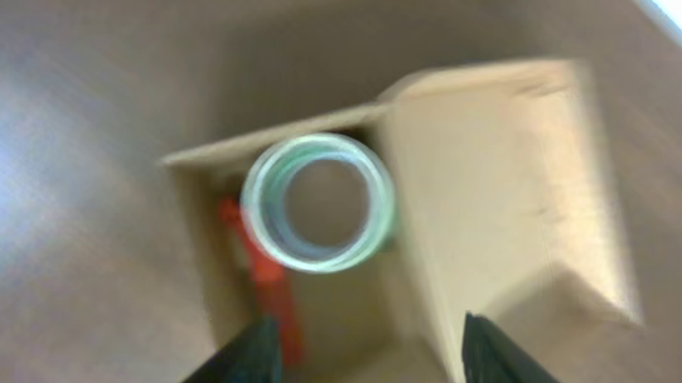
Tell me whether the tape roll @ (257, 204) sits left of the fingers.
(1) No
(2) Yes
2
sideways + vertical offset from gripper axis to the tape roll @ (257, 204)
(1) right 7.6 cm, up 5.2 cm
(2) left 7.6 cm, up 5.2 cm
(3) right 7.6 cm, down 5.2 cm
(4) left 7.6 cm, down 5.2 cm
4
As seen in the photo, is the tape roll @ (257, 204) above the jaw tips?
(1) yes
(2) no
1
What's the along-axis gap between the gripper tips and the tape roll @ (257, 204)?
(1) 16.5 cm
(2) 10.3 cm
1
